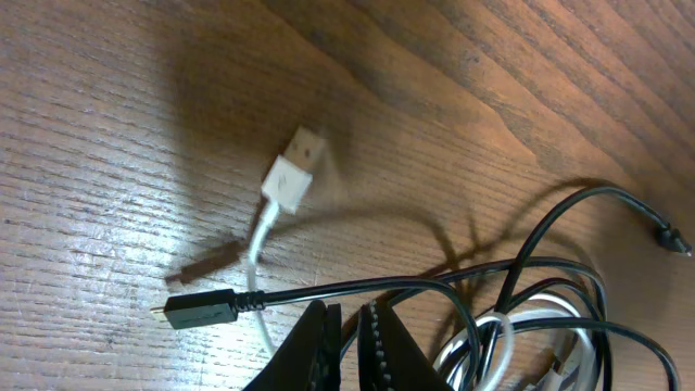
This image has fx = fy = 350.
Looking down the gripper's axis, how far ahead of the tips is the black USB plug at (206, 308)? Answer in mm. 20 mm more.
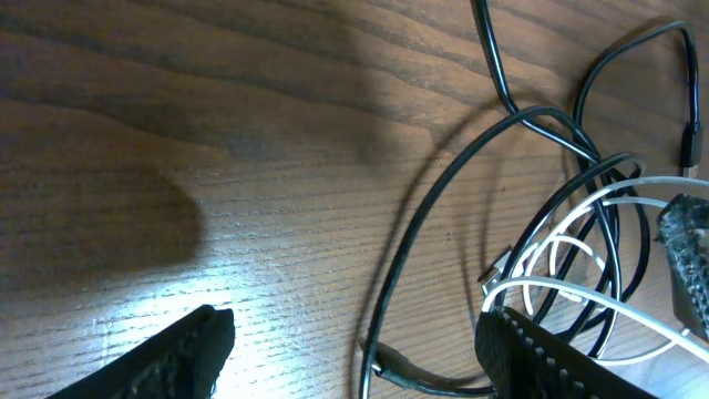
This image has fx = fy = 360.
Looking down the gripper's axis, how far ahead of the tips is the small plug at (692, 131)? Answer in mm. 187 mm more.
